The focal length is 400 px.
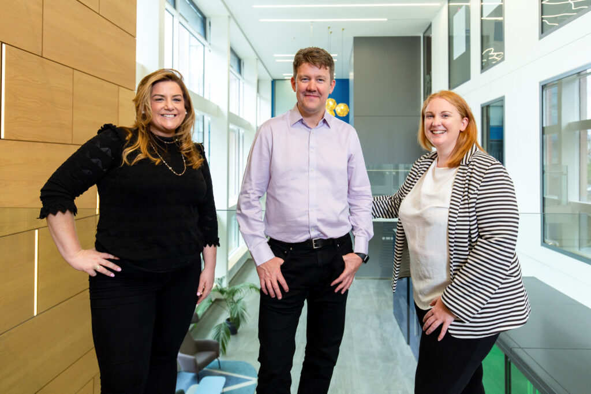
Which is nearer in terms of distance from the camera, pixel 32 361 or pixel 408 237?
pixel 408 237

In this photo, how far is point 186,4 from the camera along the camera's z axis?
22.1 ft

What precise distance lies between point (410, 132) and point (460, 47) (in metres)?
2.43

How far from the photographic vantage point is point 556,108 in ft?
13.5

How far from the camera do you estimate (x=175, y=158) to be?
4.68ft

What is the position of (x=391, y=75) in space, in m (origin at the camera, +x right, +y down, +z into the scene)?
(2.16, -2.73, 8.95)

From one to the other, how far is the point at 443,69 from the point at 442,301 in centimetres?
721

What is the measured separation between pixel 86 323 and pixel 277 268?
121cm

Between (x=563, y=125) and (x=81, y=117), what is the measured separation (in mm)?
4289

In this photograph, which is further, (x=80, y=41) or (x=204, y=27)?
(x=204, y=27)

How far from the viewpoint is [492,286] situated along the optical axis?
4.00ft

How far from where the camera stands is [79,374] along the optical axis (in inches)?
79.7

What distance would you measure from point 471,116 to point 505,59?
4473 millimetres

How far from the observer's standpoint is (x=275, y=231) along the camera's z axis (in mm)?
1564

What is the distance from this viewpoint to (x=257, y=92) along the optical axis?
12195mm

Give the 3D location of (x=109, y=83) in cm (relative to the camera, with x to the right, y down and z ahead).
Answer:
(-110, -67, 235)

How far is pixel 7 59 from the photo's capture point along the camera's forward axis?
165 cm

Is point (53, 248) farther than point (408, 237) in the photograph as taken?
Yes

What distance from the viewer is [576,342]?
68.6 inches

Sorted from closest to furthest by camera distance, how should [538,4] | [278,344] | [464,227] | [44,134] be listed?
[464,227] < [278,344] < [44,134] < [538,4]

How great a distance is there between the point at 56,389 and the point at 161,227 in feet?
3.89

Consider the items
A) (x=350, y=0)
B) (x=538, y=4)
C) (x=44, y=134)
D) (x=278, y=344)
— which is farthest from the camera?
(x=350, y=0)

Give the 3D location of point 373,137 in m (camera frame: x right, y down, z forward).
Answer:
(1.76, -1.33, 8.93)
